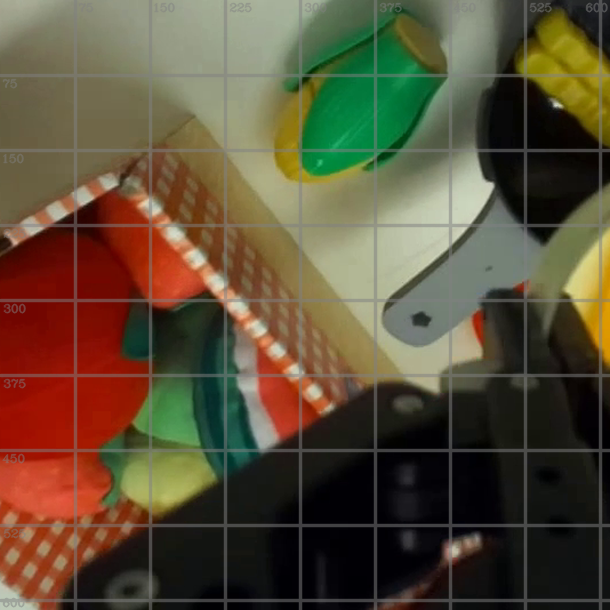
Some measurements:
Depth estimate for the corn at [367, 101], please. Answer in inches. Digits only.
11.4
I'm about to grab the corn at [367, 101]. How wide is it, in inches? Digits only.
1.6
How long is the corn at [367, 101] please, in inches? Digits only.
3.0
